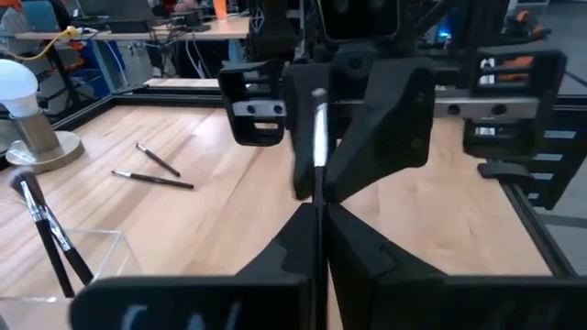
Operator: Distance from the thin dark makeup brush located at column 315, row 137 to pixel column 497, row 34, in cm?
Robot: 48.8
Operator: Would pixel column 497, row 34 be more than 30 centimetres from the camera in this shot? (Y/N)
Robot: Y
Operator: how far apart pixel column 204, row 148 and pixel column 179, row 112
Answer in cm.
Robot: 18.2
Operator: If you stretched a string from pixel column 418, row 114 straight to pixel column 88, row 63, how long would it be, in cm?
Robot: 340.4
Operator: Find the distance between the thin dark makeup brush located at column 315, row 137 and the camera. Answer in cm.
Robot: 12.6
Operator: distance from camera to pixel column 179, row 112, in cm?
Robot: 61.3
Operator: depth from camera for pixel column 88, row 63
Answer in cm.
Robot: 274.0
